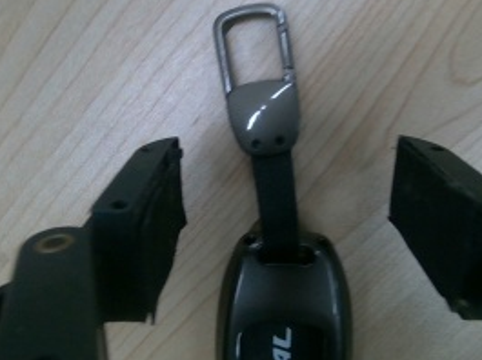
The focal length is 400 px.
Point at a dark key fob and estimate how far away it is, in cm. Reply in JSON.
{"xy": [286, 310], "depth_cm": 11.3}
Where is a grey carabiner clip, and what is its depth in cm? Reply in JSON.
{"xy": [262, 102], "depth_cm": 11.0}
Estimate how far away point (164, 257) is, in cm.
8.3
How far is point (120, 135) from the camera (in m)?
0.12
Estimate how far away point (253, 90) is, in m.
0.11
